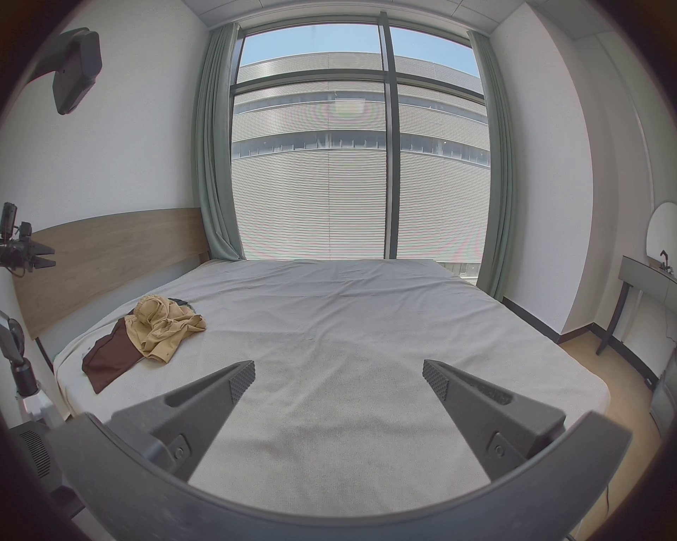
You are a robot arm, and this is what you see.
pixel (x=433, y=396) z distance from camera = 0.32 m.
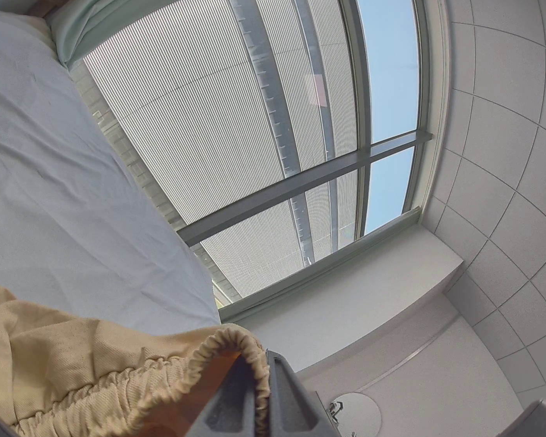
pixel (x=114, y=247) z distance from camera = 0.54 m.
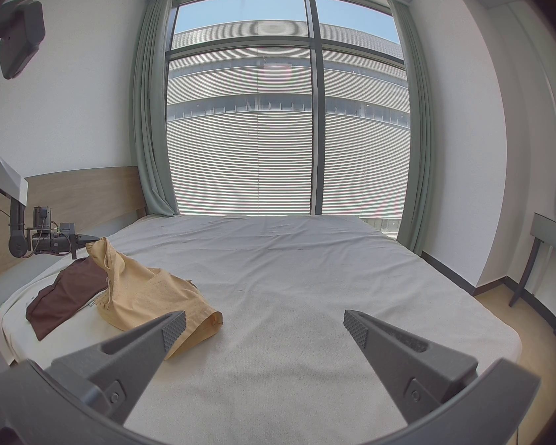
pixel (x=182, y=109) z distance from camera = 1.25 m.
